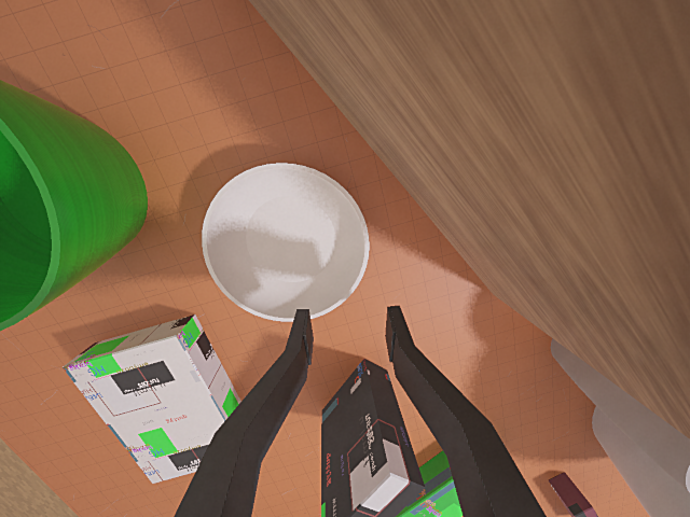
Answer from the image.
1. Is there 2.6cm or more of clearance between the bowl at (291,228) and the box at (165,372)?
Yes.
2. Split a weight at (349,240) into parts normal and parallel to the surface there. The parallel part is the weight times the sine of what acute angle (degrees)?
37
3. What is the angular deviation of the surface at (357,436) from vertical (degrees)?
0
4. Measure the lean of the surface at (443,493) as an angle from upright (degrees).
88
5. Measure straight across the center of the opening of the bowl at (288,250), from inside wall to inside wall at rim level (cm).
8.7
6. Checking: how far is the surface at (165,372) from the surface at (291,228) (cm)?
11.9
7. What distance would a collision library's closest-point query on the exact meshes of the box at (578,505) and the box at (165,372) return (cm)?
29.6
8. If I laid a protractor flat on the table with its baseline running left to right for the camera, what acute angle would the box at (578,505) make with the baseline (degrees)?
56
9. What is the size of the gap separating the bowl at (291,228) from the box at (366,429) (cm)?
6.0
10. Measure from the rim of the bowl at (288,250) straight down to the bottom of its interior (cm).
1.9
